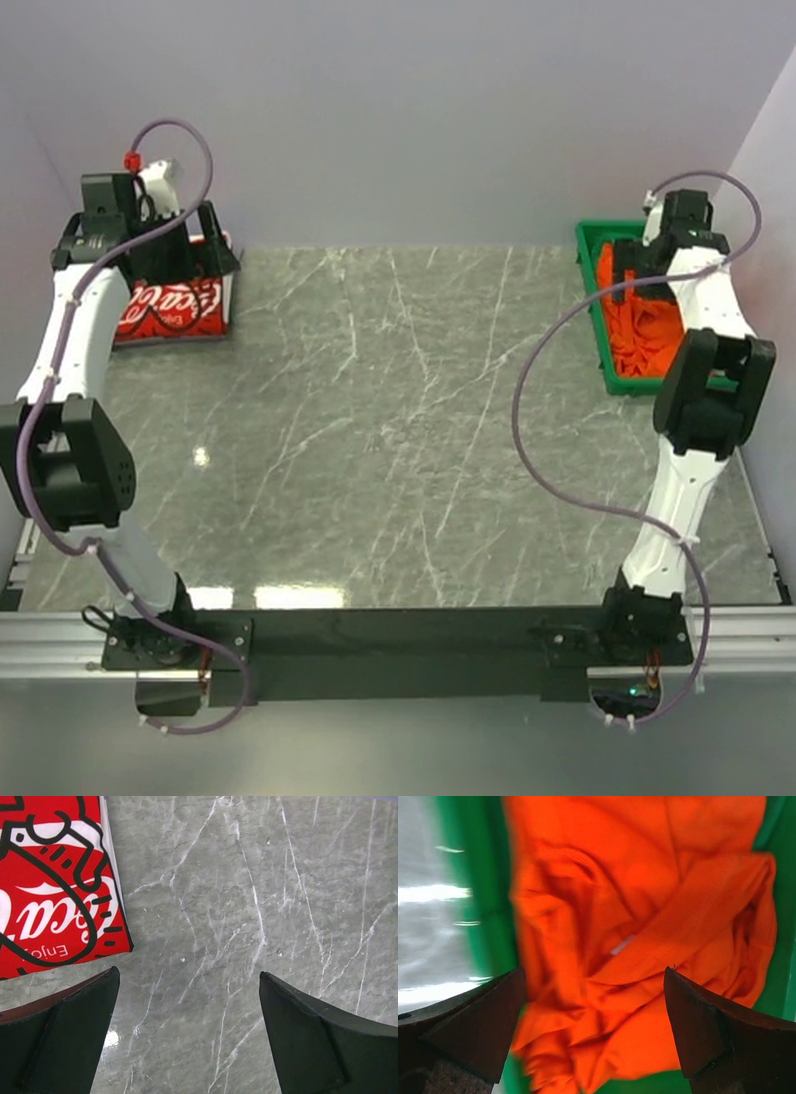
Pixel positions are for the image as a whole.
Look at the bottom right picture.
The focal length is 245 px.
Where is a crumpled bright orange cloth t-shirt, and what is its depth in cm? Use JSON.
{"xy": [634, 920], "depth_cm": 20.4}
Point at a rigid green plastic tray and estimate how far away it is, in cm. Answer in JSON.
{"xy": [473, 917], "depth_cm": 15.5}
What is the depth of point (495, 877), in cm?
17.2
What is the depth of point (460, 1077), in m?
0.083
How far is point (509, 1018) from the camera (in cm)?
12.3
